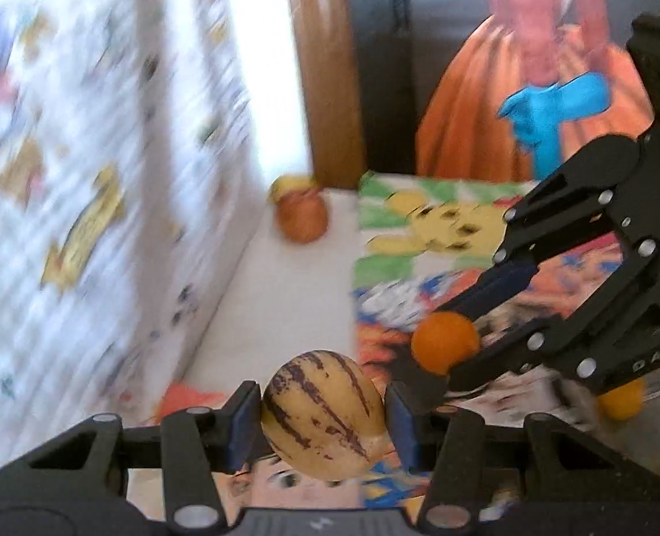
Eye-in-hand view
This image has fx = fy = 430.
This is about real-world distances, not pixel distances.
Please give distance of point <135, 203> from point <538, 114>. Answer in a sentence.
Measured in 3D, the distance from point <135, 203> to point <538, 114> is 29.8 in.

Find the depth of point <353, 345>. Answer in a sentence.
Point <353, 345> appears at a camera distance of 12.9 in.

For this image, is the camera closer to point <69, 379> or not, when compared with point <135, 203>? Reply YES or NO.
YES

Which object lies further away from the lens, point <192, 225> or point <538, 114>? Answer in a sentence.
Of point <192, 225> and point <538, 114>, the more distant from the viewpoint is point <538, 114>.

